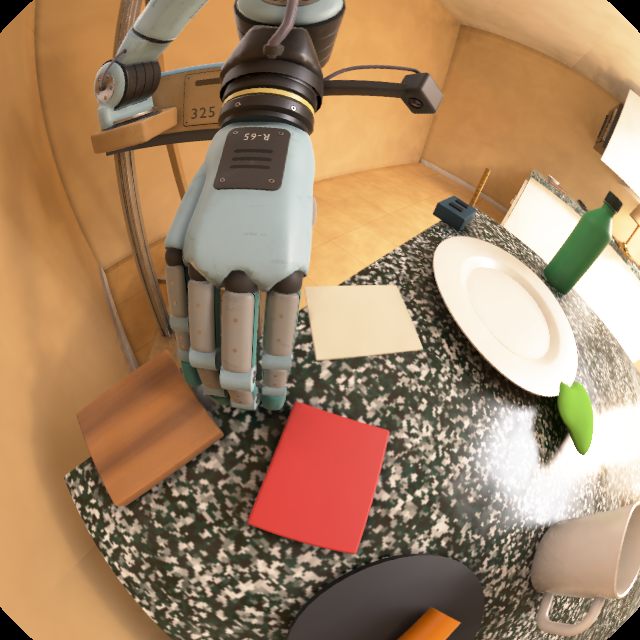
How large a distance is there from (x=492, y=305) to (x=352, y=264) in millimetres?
1461

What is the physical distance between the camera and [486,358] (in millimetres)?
205

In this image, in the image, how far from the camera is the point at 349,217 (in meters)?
2.06

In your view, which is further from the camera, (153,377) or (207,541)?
(153,377)

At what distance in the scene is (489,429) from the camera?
7.19 inches

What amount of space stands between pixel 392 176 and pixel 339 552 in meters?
3.54

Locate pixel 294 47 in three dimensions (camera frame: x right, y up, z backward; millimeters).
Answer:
(-14, 147, -83)

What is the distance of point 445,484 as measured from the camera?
0.15 m

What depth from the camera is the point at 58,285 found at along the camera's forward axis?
0.48 metres

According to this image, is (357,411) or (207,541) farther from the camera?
(357,411)

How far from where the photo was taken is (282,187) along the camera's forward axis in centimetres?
11.0

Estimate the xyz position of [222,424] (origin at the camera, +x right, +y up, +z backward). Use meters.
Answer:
(-0.069, -0.074, -0.165)

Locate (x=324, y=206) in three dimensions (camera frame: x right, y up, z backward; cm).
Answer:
(3.9, 99.3, -212.1)

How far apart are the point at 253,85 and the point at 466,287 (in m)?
0.30

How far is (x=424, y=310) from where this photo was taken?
0.837ft

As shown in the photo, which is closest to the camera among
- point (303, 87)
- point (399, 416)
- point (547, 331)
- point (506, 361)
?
point (303, 87)

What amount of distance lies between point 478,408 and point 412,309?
119 millimetres

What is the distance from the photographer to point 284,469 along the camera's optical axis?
5.55 inches

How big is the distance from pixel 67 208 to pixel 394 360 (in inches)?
67.05

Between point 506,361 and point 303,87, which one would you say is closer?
point 303,87

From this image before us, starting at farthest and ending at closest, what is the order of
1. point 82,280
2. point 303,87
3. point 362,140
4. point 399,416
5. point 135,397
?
point 362,140
point 82,280
point 399,416
point 135,397
point 303,87

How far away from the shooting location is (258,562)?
110mm
